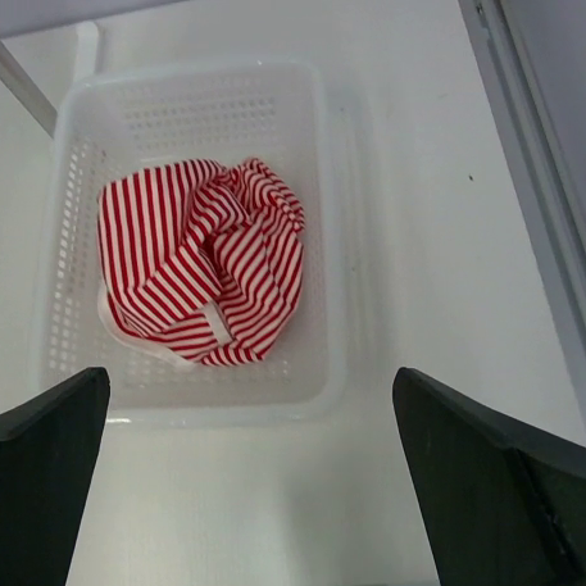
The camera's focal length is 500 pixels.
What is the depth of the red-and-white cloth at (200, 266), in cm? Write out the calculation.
Real size ≈ 18.6 cm
Opposite edges: (199, 160), (202, 363)
Apparent size = sqrt((202 - 199)^2 + (363 - 160)^2) = 203 px
Depth = focal length * real size / apparent size = 500 * 18.6 / 203 = 45.8 cm
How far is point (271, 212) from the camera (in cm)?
48.4
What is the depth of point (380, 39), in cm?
59.1
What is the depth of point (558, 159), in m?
0.539
